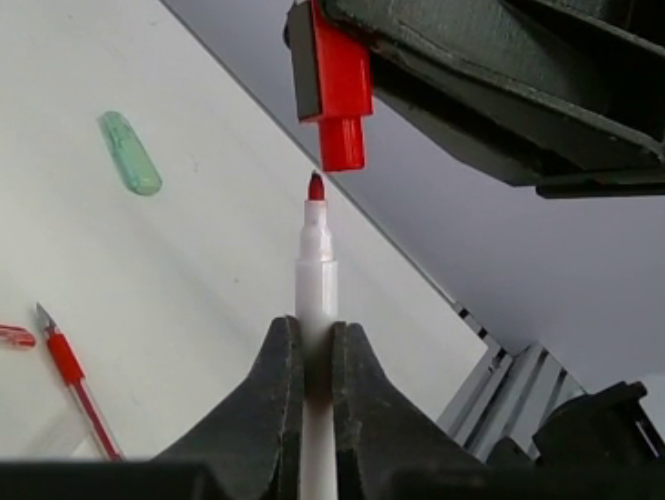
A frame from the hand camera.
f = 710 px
How far into the scene is the spot at (576,108), counting from the camera? Roughly is fine. Tell me briefly. Answer: Roughly 6 in from the viewpoint.
Quick one: depth of the spot at (77,418)? Roughly is fine. Tell me briefly. Answer: It's about 15 in away.
Which one is more in the foreground, the spot at (498,340) or the spot at (354,20)? Tell me briefly. Answer: The spot at (354,20) is closer.
So how far is the spot at (31,420) from the spot at (77,418)? Roughly is fine. Tell me briefly. Answer: That's roughly 1 in.
Find the depth of the spot at (279,62). Roughly is fine. Tell me briefly. Answer: The spot at (279,62) sits about 34 in away.
Which one is closer to the lens, the spot at (450,20) or the spot at (31,420), in this image? Tell me briefly. Answer: That's the spot at (450,20).
What's the distance between the spot at (354,20) and the spot at (498,340)? Roughly is fine. Tell me briefly. Answer: Estimated: 29 in.
how far is it the spot at (279,62) to the spot at (576,108)
Roughly is fine. Tell me briefly. Answer: Somewhere around 29 in.
